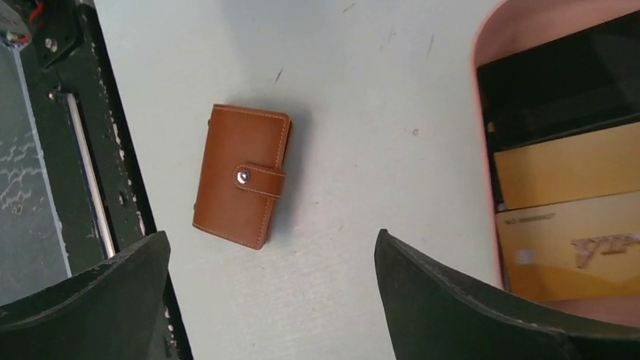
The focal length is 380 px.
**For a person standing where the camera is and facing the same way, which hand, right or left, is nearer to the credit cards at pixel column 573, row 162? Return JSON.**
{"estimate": "right"}

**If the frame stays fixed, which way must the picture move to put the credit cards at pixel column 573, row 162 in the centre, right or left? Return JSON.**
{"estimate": "left"}

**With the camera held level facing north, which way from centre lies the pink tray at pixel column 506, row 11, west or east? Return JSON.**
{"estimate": "east"}

